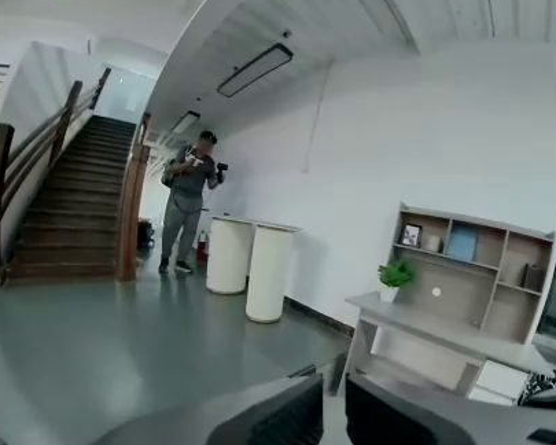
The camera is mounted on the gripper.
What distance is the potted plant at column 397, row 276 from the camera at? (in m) 0.950 m
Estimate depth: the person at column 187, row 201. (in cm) 266.4 cm
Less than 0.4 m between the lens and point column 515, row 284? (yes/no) No
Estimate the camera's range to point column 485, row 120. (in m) 0.863 m
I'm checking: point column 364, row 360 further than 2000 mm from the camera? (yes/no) No
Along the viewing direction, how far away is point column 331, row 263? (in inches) 62.3 in
